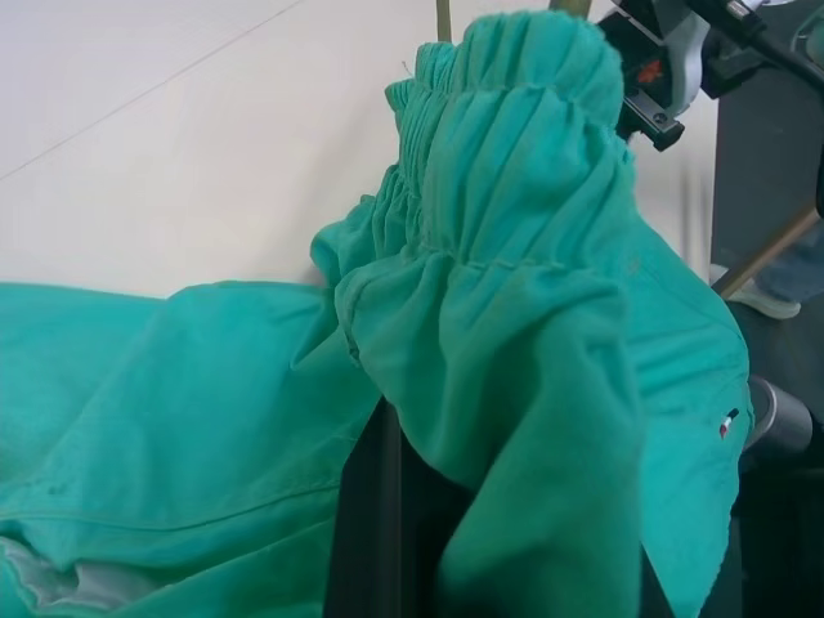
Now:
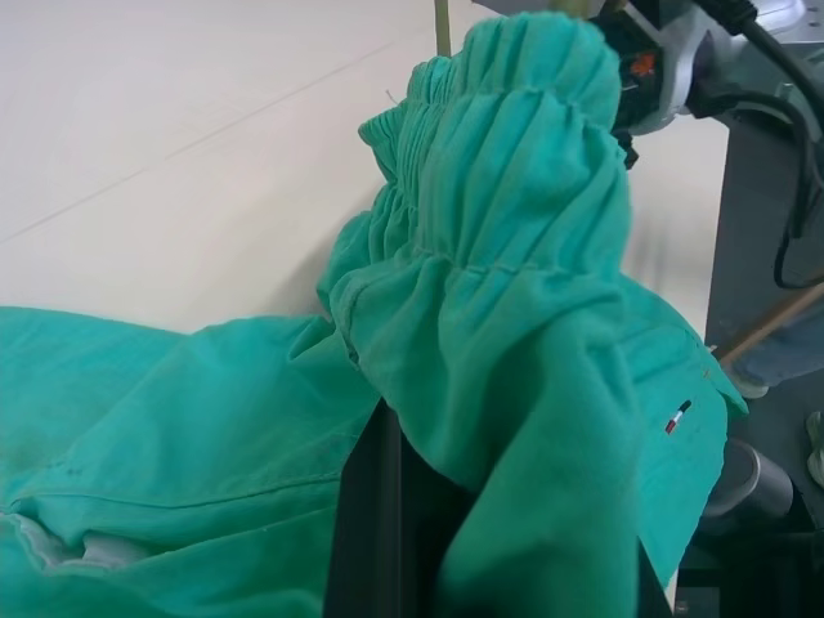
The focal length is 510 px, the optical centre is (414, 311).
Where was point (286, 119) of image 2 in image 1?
[229, 70]
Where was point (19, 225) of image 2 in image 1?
out of view
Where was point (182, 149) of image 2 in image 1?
[113, 115]
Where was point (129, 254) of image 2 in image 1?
[61, 236]
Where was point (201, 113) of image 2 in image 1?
[132, 73]
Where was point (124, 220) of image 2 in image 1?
[52, 200]
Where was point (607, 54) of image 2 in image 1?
on the gripper
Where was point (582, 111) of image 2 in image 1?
on the gripper
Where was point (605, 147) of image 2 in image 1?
on the gripper
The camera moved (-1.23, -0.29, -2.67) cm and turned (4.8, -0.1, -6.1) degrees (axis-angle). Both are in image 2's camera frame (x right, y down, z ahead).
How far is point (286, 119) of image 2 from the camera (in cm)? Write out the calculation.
Same point in image 1: (229, 70)
Lens distortion: small
Without the rotation = (229, 70) rotated by (-4.8, 0.1, 6.1) degrees = (260, 103)
Disparity in x = 260 − 286 = -26 px
Pixels from centre = 260 − 414 = -154 px
Depth = (focal length × move right − pixels from centre × move ahead) ÷ disparity = (510 × (-1.23) − (-154) × (-2.67)) ÷ (-26) = (-627.3 − 411.18) ÷ (-26) = -1038.48 ÷ (-26) = 39.9 cm
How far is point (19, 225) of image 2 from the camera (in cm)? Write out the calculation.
Same point in image 1: out of view, so can't triangulate
Depth ≈ 26.6 cm
